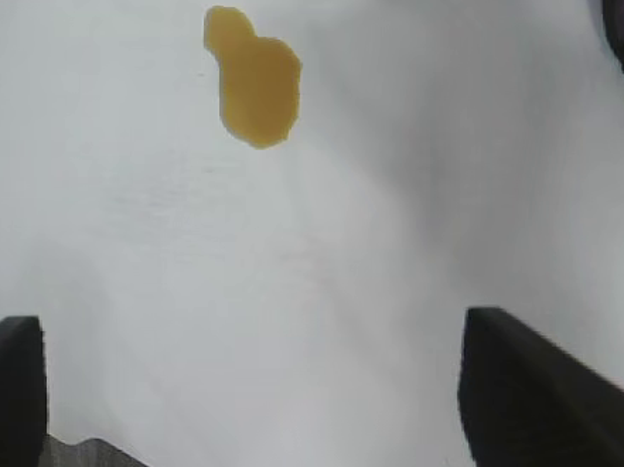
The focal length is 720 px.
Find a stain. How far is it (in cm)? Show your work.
Pixel: (258, 67)
Edges: (243, 14), (273, 144)
Span in the image = √((273 - 243)² + (144 - 14)²) = 133 px
Actual span ≈ 6.6 cm
Depth = focal length · actual span / span in the image = 720 · 6.6 / 133 = 35.7 cm
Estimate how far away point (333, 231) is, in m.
0.342
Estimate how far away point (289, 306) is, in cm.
36.7
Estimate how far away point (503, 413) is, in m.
0.105
